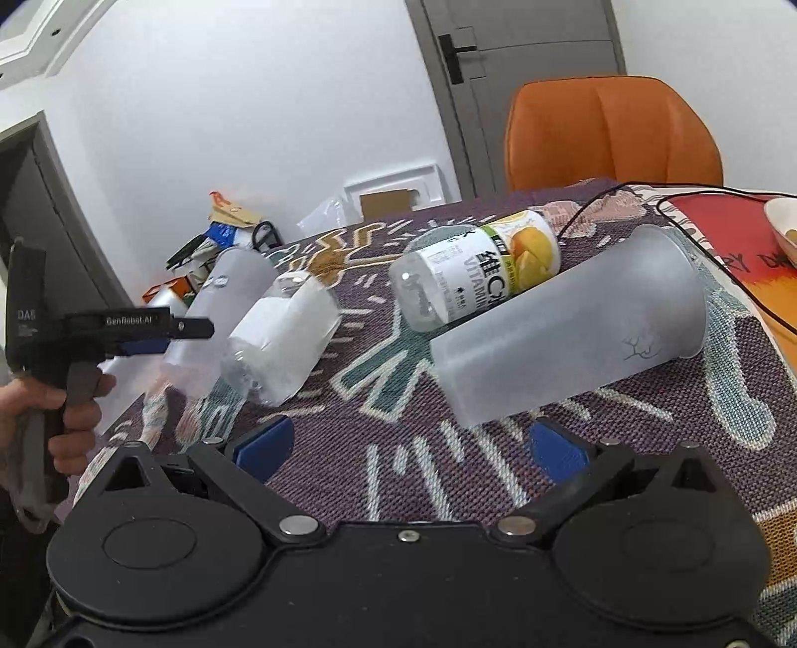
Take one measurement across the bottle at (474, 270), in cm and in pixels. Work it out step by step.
Real size ≈ 13.6 cm
Endpoints: (397, 300), (556, 239)
Apparent size = √((556 − 397)² + (300 − 239)²) = 170 px
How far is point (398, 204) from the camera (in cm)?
167.3
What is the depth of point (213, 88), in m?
1.406
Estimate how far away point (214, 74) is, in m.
1.356
